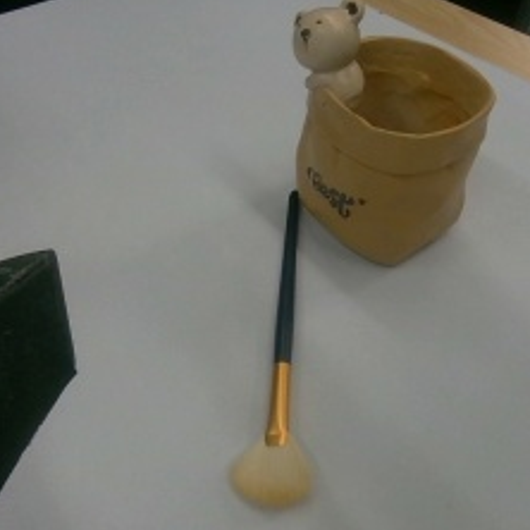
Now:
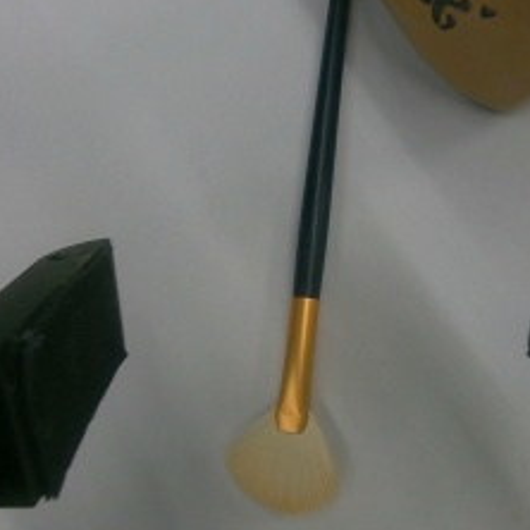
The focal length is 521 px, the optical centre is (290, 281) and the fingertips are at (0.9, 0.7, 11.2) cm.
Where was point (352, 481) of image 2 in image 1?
[326, 487]
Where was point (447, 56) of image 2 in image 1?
[351, 232]
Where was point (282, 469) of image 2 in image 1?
[271, 471]
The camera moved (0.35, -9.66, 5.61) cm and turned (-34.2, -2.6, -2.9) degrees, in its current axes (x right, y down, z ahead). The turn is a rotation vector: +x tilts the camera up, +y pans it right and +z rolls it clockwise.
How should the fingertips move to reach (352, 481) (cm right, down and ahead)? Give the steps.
Match in image 1: (326, 487)
Lens distortion: small
Without the rotation = (326, 487) rotated by (34.2, 2.6, 2.9) degrees = (346, 167)
Disparity in y = 167 − 481 = -314 px
Pixels from centre = 167 − 281 = -114 px
Depth = (focal length × move down − pixels from centre × move ahead) ÷ disparity = (521 × (-9.66) − (-114) × 5.61) ÷ (-314) = (-5032.86 − (-639.54)) ÷ (-314) = -4393.32 ÷ (-314) = 14.0 cm
Right of the camera = (x − centre x) × depth ÷ focal length = (352 − 290) × 14.0 ÷ 521 = 1.7 cm
Down from the camera = (y − centre y) × depth ÷ focal length = (481 − 281) × 14.0 ÷ 521 = 5.4 cm
Offset = (right, down, depth) − fingertips = (1.7, 5.4, 14.0) − (0.9, 0.7, 11.2) = (0.8, 4.7, 2.8) cm
Between the fingers? no
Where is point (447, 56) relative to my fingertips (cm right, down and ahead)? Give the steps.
Match in image 1: (351, 232)
Lens distortion: small
Without the rotation = (351, 232) rotated by (34.2, 2.6, 2.9) degrees = (410, -146)
Disparity in y = -146 − 56 = -202 px
Pixels from centre = -146 − 281 = -427 px
Depth = (focal length × move down − pixels from centre × move ahead) ÷ disparity = (521 × (-9.66) − (-427) × 5.61) ÷ (-202) = (-5032.86 − (-2395.47)) ÷ (-202) = -2637.39 ÷ (-202) = 13.1 cm
Right of the camera = (x − centre x) × depth ÷ focal length = (447 − 290) × 13.1 ÷ 521 = 3.9 cm
Down from the camera = (y − centre y) × depth ÷ focal length = (56 − 281) × 13.1 ÷ 521 = -5.7 cm
Offset = (right, down, depth) − fingertips = (3.9, -5.7, 13.1) − (0.9, 0.7, 11.2) = (3.0, -6.4, 1.9) cm
Between the fingers? no
